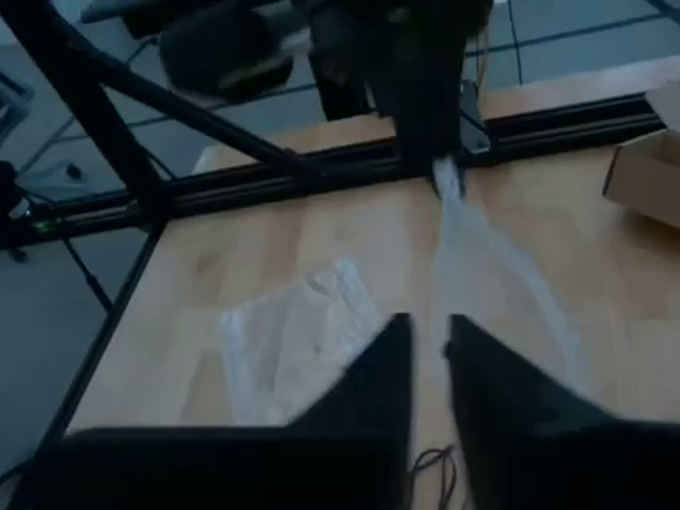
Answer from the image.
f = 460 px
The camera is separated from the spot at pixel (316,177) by 59.1 centimeters.
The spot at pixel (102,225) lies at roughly 67.1 centimeters from the camera.
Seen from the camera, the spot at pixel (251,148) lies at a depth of 56.6 centimeters.
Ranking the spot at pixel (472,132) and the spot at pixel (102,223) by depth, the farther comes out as the spot at pixel (102,223).
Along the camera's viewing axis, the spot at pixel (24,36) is 48.3 centimeters out.
